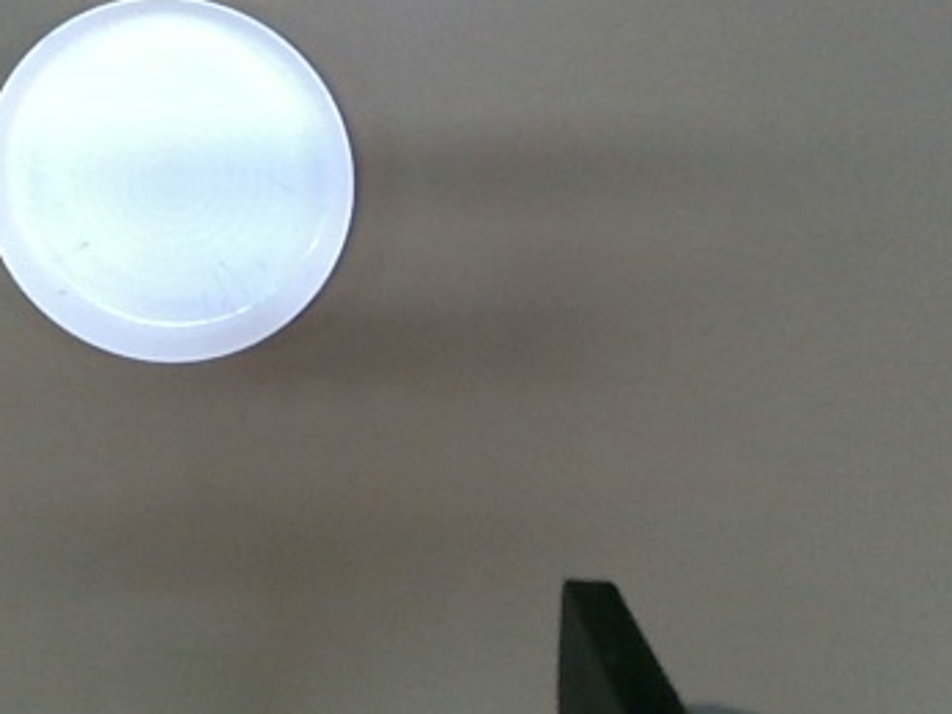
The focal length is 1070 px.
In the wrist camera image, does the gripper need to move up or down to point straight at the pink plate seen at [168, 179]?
up

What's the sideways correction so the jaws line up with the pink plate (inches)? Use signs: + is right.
-2.6

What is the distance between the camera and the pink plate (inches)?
21.4

